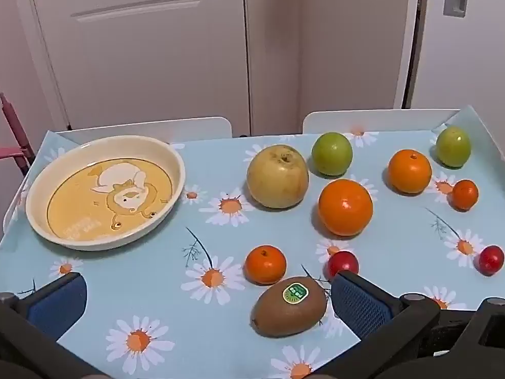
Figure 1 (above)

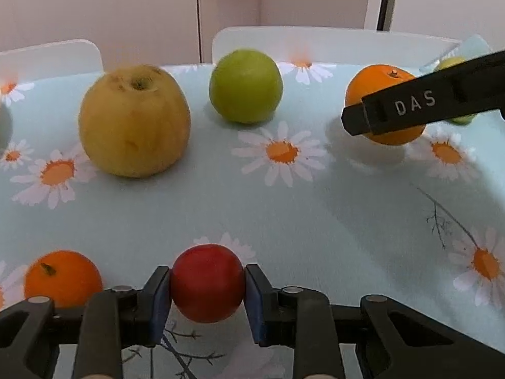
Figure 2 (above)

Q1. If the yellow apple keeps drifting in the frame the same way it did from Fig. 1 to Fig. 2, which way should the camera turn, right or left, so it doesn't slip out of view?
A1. Left.

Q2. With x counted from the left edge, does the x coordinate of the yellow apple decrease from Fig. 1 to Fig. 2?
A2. Yes.

